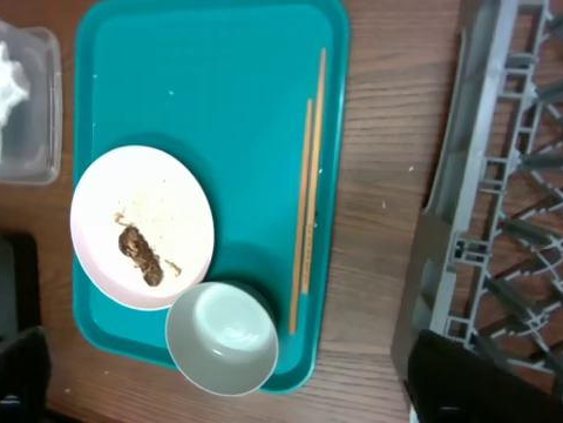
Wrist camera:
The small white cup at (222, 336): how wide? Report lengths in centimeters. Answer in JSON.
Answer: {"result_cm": 11.6}
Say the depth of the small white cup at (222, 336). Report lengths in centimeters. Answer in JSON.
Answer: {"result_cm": 42.7}
